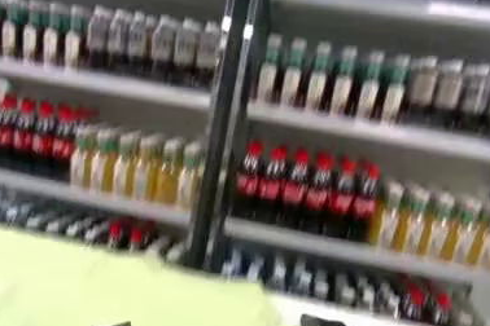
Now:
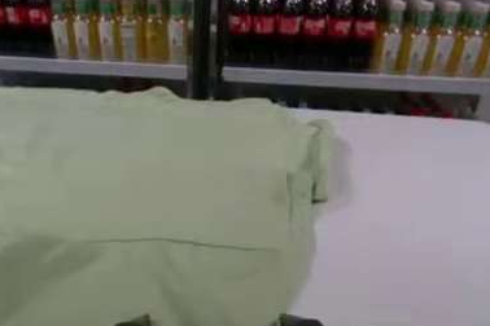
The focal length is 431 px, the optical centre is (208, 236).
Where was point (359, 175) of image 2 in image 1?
out of view
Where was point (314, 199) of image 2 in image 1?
out of view
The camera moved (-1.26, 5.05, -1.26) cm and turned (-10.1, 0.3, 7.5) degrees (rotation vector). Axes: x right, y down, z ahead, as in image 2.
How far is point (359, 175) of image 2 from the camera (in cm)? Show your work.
In image 1: out of view, so can't triangulate
Estimated depth ≈ 44.1 cm
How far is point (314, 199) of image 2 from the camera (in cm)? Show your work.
In image 1: out of view, so can't triangulate
Estimated depth ≈ 39.1 cm
